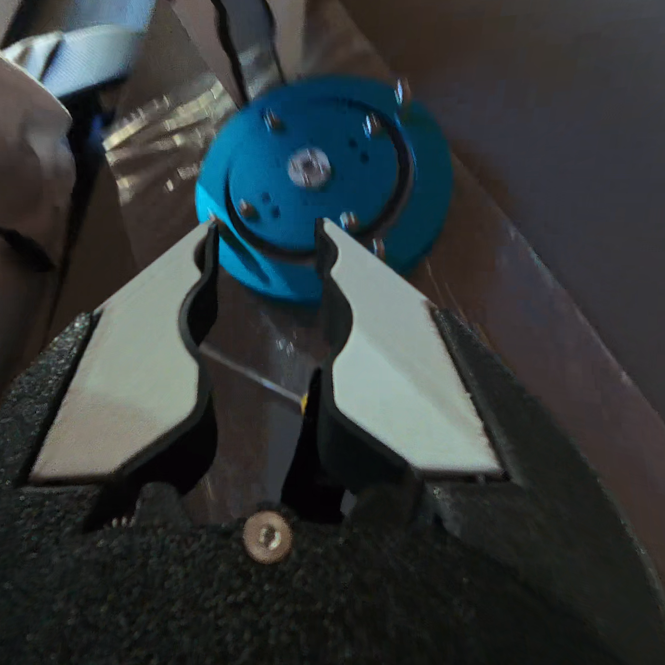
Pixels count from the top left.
> Is the point at 122,107 farther from the camera than the point at 391,464?
yes
> Which is closer to the camera if you compare the point at 595,55 and the point at 651,564?
point at 651,564
> How far apart are the point at 595,55 and the point at 651,564 in real space, point to point (millimeters)?
224
> Between the point at 334,39 and the point at 570,364, which is at greater depth?
point at 334,39
> What's the spatial distance between the point at 391,464 and the point at 570,364 (millimeters)?
147
> Depth reading at the point at 75,220 (millimeters)?
367
> In the actual world, the point at 122,107 is how far from the point at 75,220 (millimeters)?
164
